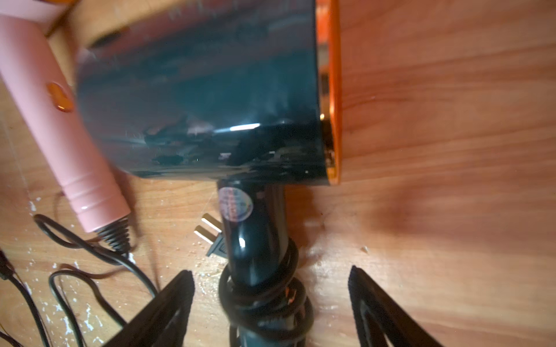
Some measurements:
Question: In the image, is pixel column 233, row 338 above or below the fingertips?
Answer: Below.

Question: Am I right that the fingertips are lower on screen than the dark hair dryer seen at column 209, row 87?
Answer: Yes.

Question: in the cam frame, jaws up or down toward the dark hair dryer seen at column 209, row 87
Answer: Up.

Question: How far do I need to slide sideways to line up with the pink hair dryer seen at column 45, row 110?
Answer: 7.2 inches to the left.

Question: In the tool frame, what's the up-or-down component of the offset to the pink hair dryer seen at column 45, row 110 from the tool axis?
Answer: 2.3 inches up.

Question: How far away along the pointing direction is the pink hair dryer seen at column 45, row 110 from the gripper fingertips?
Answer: 3.7 inches.

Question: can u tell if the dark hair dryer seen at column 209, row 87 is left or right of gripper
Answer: Left.

